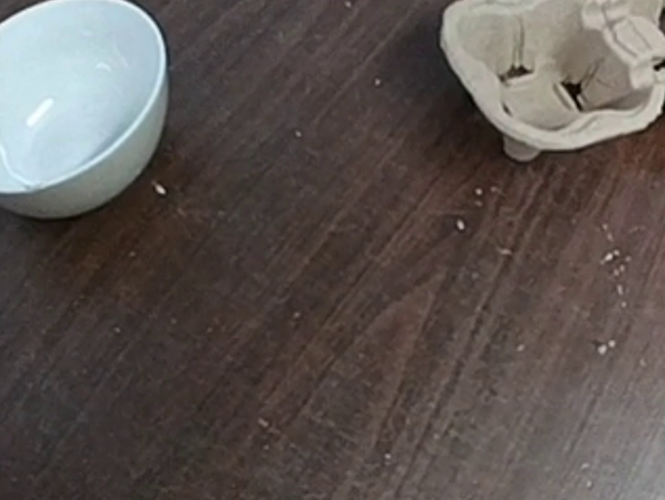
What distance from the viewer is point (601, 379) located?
30.1cm

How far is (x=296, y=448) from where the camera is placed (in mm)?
294

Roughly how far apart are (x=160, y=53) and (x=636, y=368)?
0.867ft

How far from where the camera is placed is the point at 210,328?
1.048 ft

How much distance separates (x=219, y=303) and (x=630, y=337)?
194mm

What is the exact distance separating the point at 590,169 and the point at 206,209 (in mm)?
198

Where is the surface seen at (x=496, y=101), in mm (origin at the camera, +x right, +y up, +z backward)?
(74, 69, -316)

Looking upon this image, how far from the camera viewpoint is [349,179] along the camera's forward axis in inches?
13.90

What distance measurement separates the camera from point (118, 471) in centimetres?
29.1

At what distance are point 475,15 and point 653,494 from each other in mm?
250

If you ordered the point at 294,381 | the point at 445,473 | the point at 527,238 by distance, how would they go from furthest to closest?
the point at 527,238 → the point at 294,381 → the point at 445,473

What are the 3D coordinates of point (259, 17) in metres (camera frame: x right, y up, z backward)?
(-0.046, 0.138, -0.407)

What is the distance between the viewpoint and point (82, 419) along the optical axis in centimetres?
30.2

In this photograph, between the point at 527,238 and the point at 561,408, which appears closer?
the point at 561,408

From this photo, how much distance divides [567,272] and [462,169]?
0.246 ft

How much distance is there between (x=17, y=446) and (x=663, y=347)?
0.308 metres

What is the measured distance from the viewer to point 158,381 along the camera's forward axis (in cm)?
30.9

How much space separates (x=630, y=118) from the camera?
0.314 meters

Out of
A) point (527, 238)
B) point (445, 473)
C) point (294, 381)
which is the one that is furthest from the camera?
point (527, 238)

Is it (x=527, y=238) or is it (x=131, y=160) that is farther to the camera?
(x=527, y=238)

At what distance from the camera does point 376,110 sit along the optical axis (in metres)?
0.372

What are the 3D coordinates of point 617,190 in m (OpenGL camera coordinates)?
(0.148, 0.033, -0.347)

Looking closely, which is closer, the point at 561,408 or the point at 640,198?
the point at 561,408
